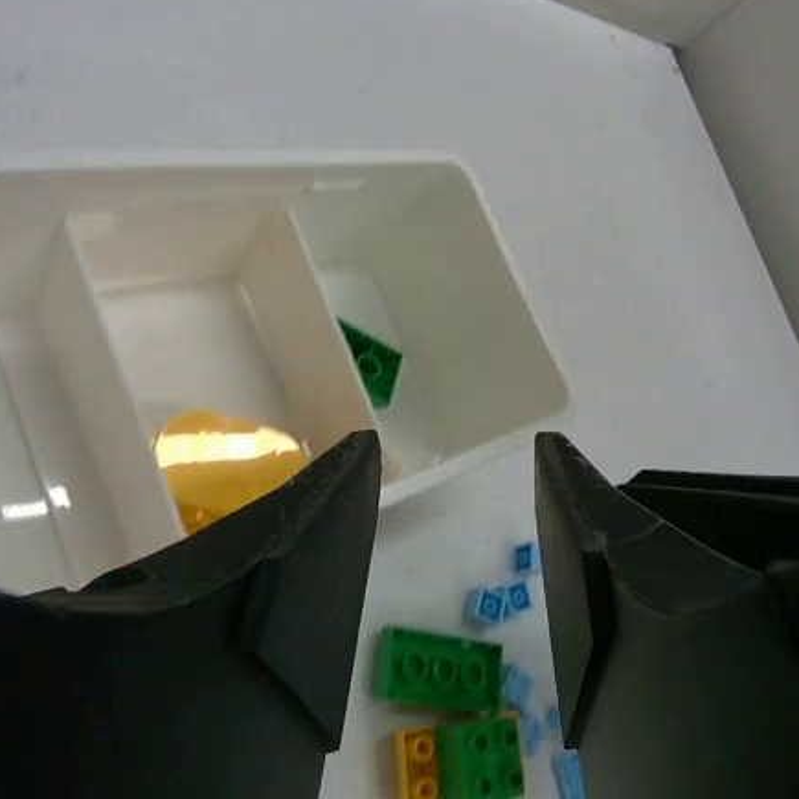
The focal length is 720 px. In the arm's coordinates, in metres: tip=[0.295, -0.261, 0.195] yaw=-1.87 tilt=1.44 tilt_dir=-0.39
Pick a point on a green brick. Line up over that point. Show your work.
Green brick: at (443, 671)
Where the gripper would land: (203, 607)
Gap right in the image ~ 0.111 m
Gap up in the image ~ -0.017 m
Image right, in the arm's axes = (cos(yaw), sin(yaw)) = (cos(-1.87), sin(-1.87)) = (-0.295, -0.956)
Image up, in the arm's axes = (-sin(yaw), cos(yaw)) = (0.956, -0.295)
Move = gap right * image right + gap up * image up = 0.111 * (-0.295, -0.956) + (-0.017) * (0.956, -0.295) = (-0.049, -0.101) m
Goal = tip + move = (0.295, -0.261) + (-0.049, -0.101) = (0.246, -0.362) m
Length of the move = sqrt((-0.049)**2 + (-0.101)**2) = 0.112 m
Lined up before moving (within 0.02 m)? 0.112 >= 0.02, so no
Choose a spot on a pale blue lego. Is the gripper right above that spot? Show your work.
Pale blue lego: at (517, 680)
Where the gripper would land: (203, 607)
Gap right in the image ~ 0.155 m
Gap up in the image ~ -0.018 m
Image right, in the arm's axes = (cos(yaw), sin(yaw)) = (cos(-1.87), sin(-1.87)) = (-0.295, -0.956)
Image up, in the arm's axes = (-sin(yaw), cos(yaw)) = (0.956, -0.295)
Move = gap right * image right + gap up * image up = 0.155 * (-0.295, -0.956) + (-0.018) * (0.956, -0.295) = (-0.063, -0.143) m
Goal = tip + move = (0.295, -0.261) + (-0.063, -0.143) = (0.232, -0.404) m
Length of the move = sqrt((-0.063)**2 + (-0.143)**2) = 0.156 m
Lined up (within 0.02 m)? 0.156 >= 0.02, so no
